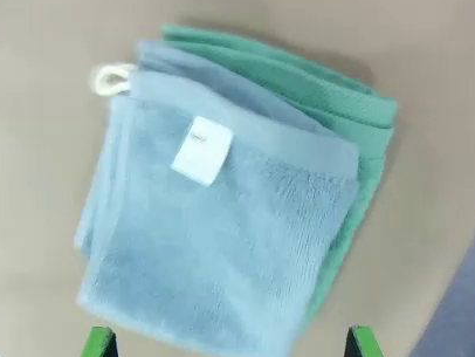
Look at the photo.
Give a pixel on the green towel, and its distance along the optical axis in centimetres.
(352, 116), 23.9 centimetres

